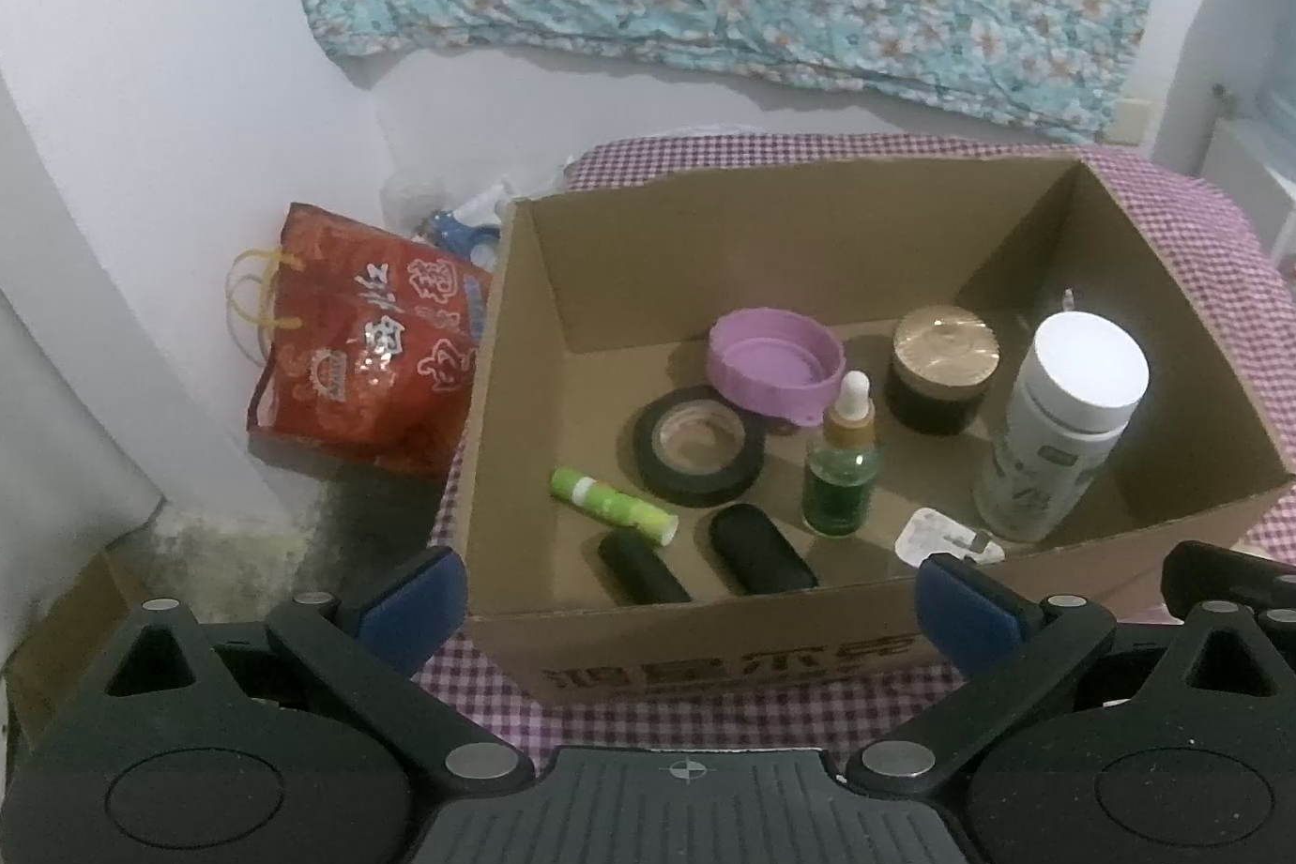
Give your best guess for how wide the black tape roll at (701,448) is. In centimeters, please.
7.0

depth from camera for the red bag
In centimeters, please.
73.4

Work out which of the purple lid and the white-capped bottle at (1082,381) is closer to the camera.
white-capped bottle

